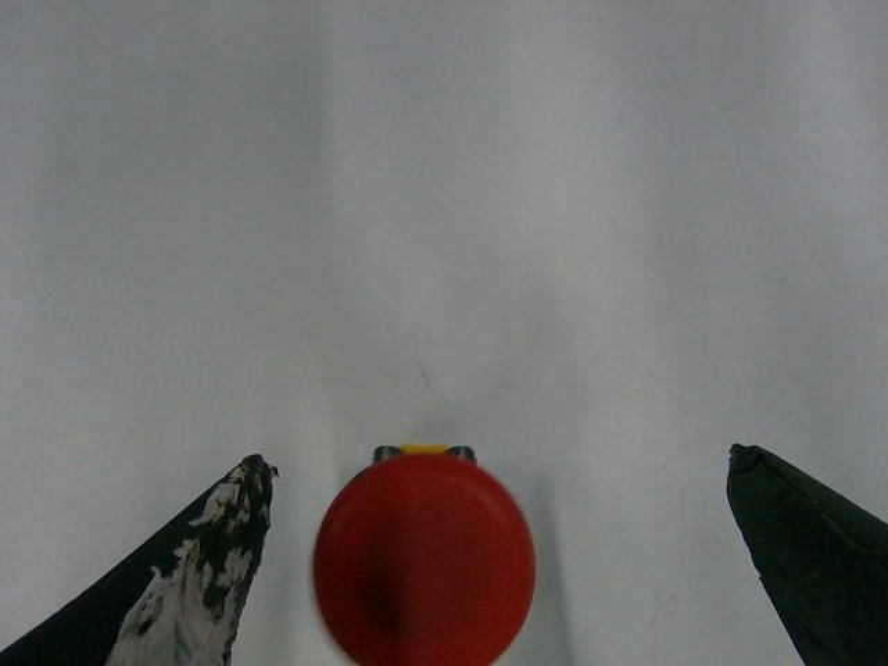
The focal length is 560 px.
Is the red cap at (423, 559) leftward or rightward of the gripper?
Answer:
left
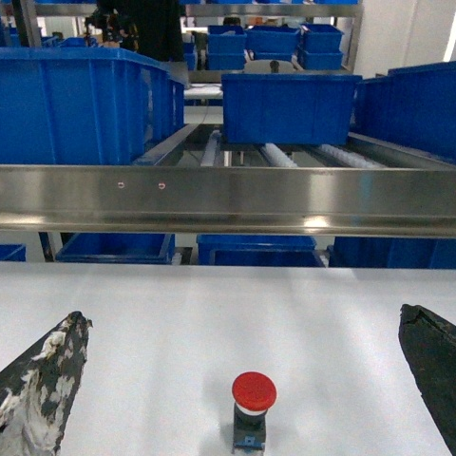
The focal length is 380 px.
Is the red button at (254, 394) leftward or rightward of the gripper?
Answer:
right
